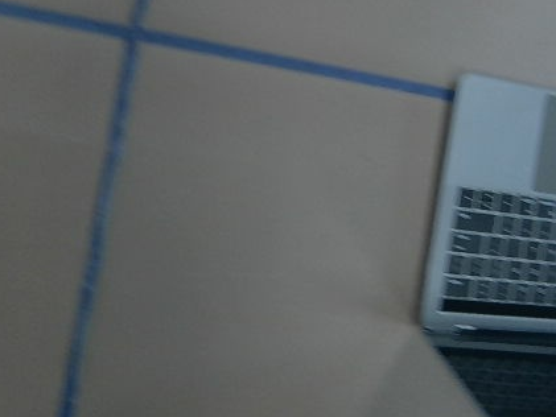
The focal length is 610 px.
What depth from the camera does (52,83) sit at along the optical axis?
16.71 inches

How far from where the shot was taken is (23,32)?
0.418 metres

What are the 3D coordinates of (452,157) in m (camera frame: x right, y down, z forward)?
(0.142, -0.041, 0.489)

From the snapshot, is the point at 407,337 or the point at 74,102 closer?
the point at 74,102

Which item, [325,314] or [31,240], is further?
[325,314]

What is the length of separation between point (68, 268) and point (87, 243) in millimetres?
21

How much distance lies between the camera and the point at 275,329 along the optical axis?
47.4 cm

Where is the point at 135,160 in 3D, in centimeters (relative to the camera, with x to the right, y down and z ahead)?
(-10.0, -3.4, 44.1)

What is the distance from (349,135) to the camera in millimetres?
476

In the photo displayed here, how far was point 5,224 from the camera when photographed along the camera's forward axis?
0.425 meters

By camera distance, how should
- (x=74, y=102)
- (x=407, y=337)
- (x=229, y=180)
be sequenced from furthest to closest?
(x=407, y=337) > (x=229, y=180) > (x=74, y=102)

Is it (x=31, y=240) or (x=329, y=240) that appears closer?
(x=31, y=240)

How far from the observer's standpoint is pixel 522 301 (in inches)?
20.26

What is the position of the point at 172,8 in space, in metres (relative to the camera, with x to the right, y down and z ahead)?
(-0.075, -0.143, 0.439)

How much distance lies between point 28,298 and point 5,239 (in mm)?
43

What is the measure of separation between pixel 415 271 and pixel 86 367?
257 millimetres

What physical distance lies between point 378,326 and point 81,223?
0.784 ft

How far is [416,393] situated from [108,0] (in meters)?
0.384

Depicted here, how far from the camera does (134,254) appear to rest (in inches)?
17.55

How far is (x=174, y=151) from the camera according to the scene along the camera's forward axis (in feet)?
1.466

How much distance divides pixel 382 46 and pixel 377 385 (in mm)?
272

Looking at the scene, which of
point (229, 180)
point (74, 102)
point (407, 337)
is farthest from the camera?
point (407, 337)

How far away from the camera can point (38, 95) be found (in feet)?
1.388
